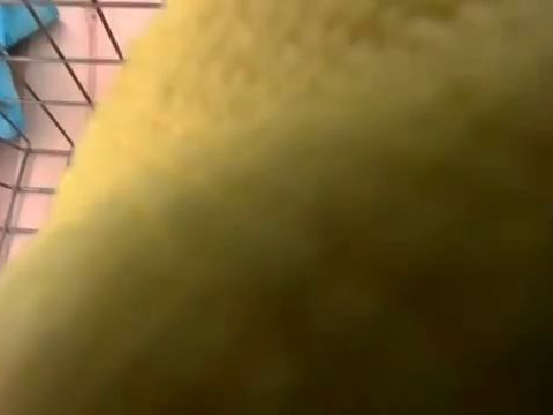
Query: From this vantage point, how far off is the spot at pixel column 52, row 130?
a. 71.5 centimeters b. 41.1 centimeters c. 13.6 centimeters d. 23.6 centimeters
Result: d
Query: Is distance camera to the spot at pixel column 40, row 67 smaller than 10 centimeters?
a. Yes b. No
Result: b
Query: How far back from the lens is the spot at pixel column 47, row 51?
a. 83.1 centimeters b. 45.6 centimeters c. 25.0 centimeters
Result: c
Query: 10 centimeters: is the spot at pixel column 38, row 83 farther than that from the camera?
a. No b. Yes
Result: b
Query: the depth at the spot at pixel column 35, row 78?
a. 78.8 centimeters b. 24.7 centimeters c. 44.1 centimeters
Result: b
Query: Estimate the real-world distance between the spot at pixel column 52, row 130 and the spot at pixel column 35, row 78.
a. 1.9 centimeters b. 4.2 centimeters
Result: b
